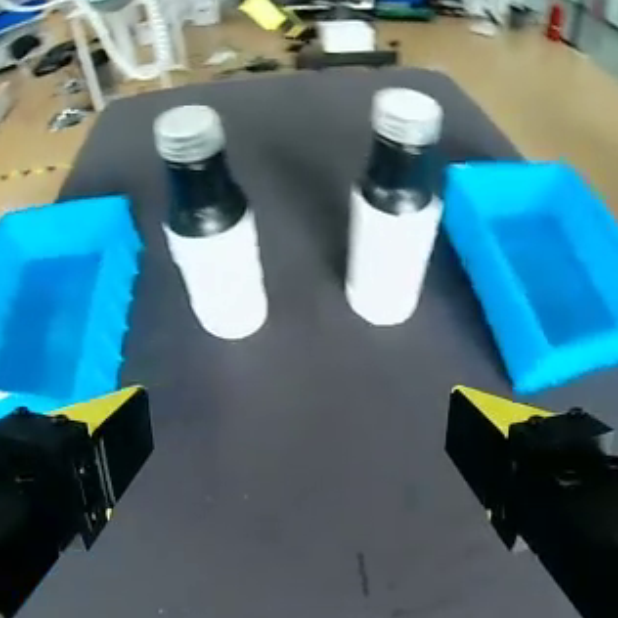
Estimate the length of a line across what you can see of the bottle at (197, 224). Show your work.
Physical size ≈ 6.1 cm
Endpoints: (165, 232), (251, 213)
Size in pixels = sqrt((251 - 165)^2 + (232 - 213)^2) = 88 px
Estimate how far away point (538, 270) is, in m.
0.40
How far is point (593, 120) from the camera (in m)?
2.23
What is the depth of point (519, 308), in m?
0.30
